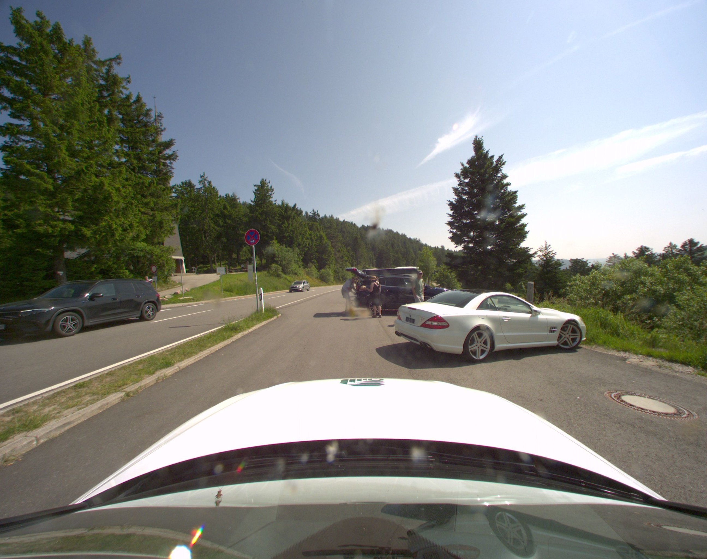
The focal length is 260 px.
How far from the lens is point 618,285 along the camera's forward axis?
18.5 metres

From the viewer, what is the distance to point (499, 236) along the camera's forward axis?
17.3 meters

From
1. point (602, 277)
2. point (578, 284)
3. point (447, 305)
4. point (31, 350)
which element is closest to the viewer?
point (447, 305)

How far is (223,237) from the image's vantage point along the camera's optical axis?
62953mm

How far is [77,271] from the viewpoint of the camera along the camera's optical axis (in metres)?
21.0

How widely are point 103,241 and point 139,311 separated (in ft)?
37.9

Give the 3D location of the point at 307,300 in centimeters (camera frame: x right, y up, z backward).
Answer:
(-351, -153, -1815)

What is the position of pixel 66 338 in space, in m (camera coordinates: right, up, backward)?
(-8.16, -1.67, -7.40)

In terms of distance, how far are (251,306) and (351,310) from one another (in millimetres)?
6492

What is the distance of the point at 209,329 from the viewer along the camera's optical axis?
806 centimetres

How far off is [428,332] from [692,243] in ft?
370

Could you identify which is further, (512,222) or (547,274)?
(547,274)

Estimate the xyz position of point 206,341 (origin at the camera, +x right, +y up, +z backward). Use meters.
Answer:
(-3.55, -1.47, -6.18)

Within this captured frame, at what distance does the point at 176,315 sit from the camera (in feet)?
39.2

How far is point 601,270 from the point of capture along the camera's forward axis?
21.0 m

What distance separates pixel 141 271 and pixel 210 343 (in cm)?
2914

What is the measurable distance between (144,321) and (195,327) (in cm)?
366

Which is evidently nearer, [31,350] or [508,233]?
[31,350]

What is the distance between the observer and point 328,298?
63.8 feet

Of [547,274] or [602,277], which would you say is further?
[547,274]

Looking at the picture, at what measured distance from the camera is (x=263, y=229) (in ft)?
210

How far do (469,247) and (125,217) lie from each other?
2410 cm

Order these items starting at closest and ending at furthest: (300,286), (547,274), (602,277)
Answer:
(602,277) < (547,274) < (300,286)
